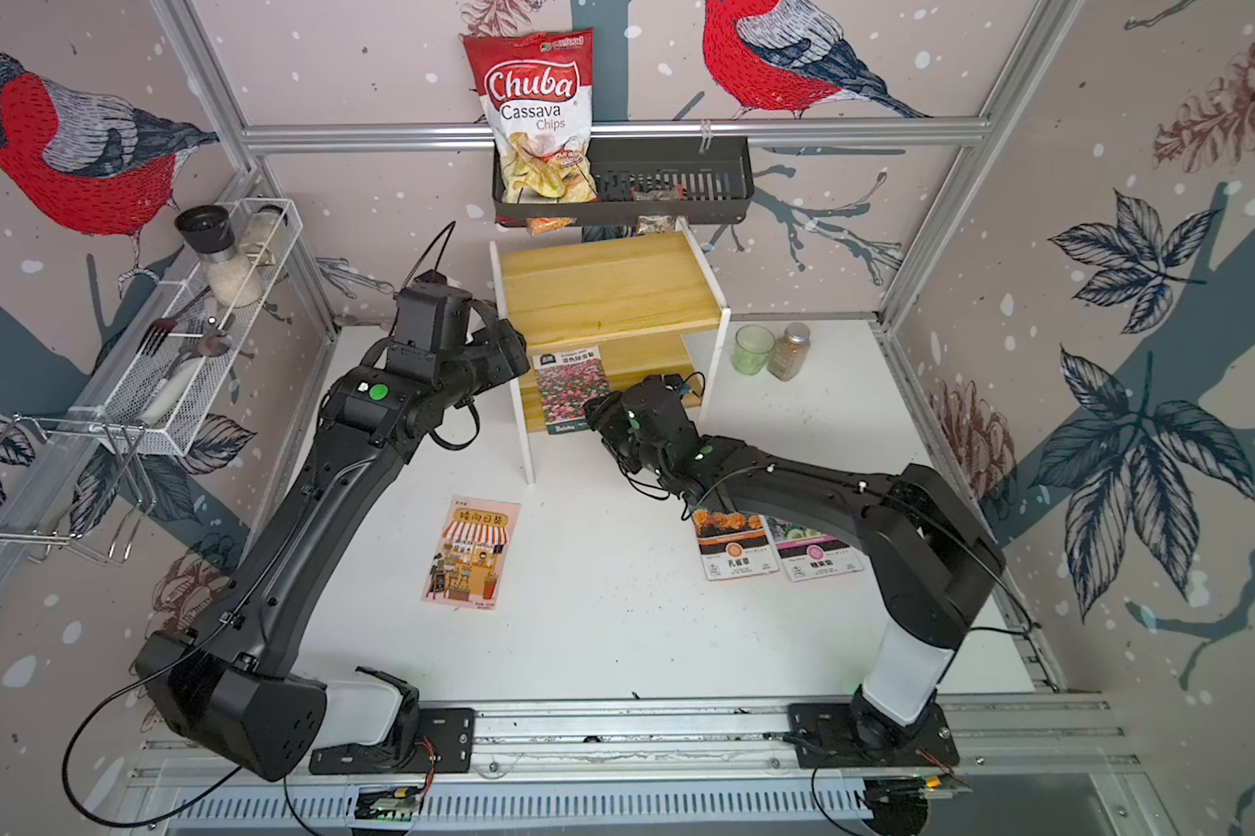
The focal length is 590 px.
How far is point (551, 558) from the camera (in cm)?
91.3
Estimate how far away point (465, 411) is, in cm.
63.8
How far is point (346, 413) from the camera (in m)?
0.49
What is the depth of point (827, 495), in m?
0.54
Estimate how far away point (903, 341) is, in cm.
126.1
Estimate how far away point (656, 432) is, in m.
0.70
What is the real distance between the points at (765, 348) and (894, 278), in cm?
33.7
